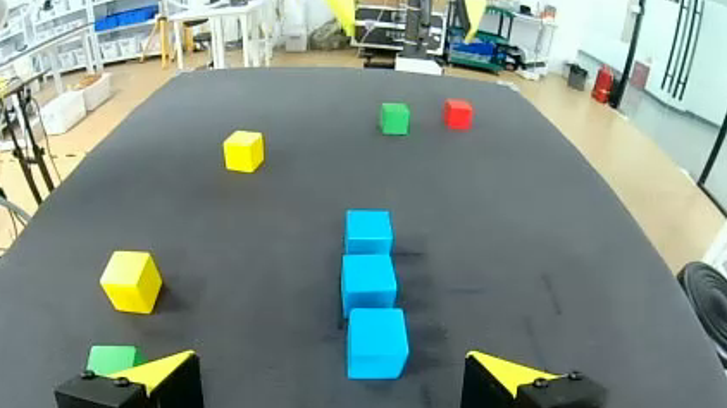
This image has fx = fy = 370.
If I'm looking through this camera, how far away is the yellow cube at (x=130, y=281)? I need it in m.
Answer:
0.199
Before I do anything, I need to know how wide the bright blue cube at (x=378, y=350) is. I need it in m.
Answer:
0.030
Is it the green cube at (x=393, y=112) or the bright blue cube at (x=378, y=350) that's closer to the camera?
Answer:
bright blue cube
